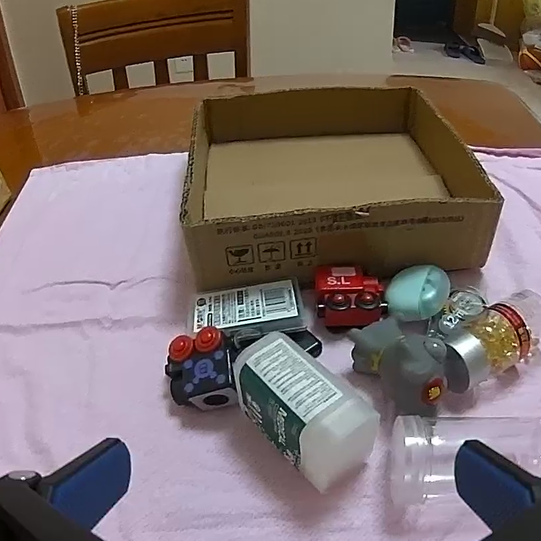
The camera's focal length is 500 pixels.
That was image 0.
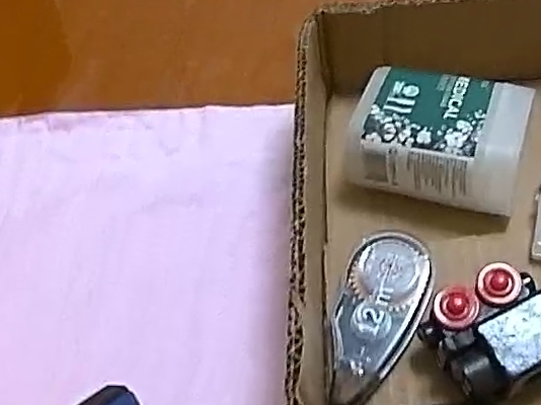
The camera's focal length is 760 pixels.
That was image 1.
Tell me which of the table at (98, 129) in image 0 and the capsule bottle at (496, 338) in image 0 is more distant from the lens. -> That would be the table.
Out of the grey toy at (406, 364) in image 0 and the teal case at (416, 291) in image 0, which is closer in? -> Looks like the grey toy.
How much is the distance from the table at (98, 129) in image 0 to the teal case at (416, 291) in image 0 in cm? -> They're about 50.9 cm apart.
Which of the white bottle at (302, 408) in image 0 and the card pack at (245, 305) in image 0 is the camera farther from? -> The card pack lies farther out.
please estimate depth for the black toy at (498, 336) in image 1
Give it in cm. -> The black toy at (498, 336) in image 1 sits about 29.1 cm away.
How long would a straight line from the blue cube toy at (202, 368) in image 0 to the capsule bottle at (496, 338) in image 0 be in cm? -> Looks like 19.6 cm.
